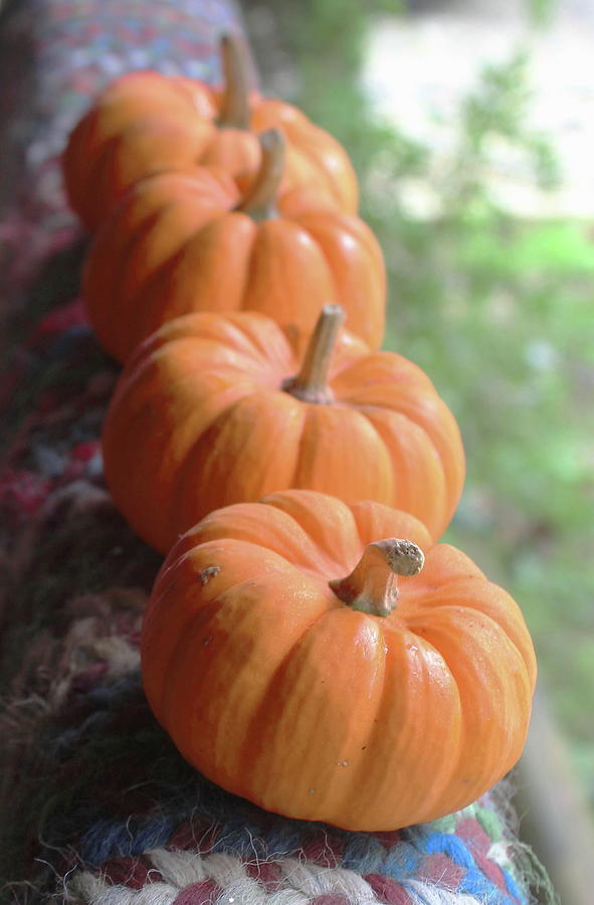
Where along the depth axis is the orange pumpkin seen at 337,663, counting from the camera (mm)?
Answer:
319mm
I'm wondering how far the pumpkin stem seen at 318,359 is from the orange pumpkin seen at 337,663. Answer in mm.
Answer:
102mm
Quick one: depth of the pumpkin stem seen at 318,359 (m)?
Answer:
0.398m
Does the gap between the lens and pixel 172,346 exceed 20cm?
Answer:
yes
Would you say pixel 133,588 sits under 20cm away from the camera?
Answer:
no
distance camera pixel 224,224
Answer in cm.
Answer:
45.9cm
